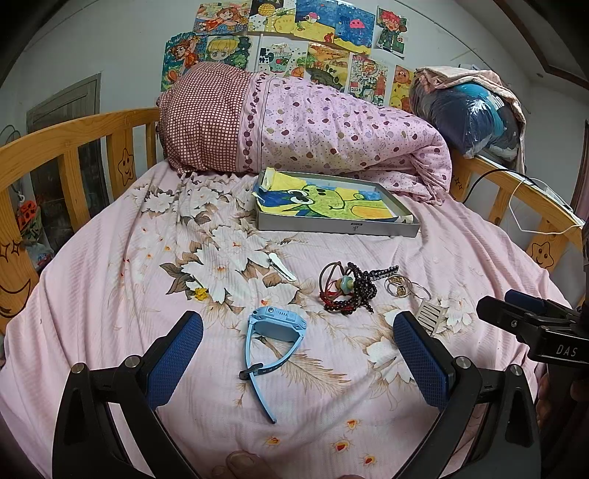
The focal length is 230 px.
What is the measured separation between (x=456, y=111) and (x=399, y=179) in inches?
13.96

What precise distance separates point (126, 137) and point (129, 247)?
0.369m

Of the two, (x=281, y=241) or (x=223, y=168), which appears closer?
(x=281, y=241)

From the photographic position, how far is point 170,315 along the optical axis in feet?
0.713

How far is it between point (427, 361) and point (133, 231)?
40.6cm

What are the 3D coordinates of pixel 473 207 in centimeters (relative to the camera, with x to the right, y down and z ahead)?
(61.6, -14.3, 59.9)

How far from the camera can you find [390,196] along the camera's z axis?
0.566 m

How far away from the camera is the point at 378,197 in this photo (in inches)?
23.76

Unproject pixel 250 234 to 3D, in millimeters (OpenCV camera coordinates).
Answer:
(-75, -24, 374)

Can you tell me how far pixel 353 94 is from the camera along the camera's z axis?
111.1cm

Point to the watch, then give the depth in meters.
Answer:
(274, 332), 0.211 meters

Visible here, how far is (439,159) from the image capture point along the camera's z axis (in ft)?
1.880

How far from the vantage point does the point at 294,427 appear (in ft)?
0.472

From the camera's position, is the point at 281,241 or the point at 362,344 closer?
the point at 362,344

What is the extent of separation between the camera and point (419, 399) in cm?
16.6

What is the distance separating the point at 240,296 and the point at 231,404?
5.21 inches

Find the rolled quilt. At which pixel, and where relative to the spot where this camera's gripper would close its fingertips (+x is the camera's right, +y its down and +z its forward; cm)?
[331, 129], offset (9.5, -35.3, 41.3)

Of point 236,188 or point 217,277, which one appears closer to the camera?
point 217,277

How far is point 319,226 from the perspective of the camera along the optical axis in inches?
15.95
